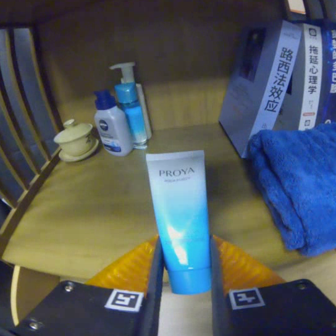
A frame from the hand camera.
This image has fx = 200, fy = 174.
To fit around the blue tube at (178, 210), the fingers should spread 3.4 cm.
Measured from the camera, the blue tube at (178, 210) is 12.2 cm away.
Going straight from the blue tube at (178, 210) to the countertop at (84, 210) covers 19.3 cm.
